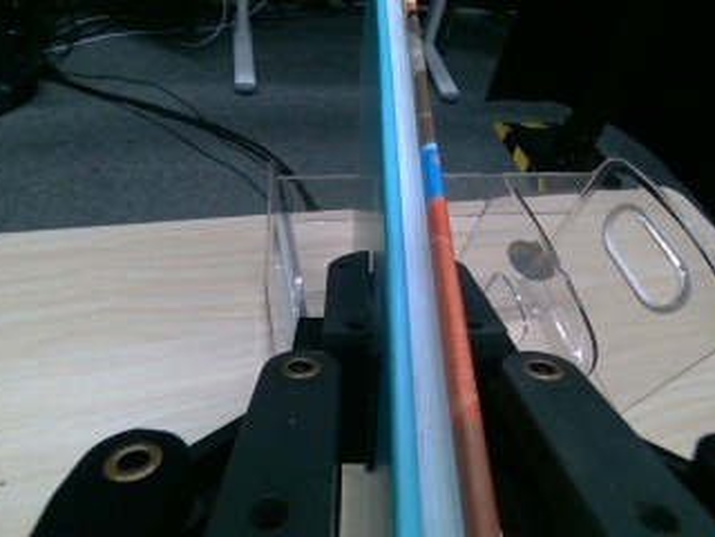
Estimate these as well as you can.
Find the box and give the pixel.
[595, 278]
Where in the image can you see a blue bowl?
No blue bowl in view.
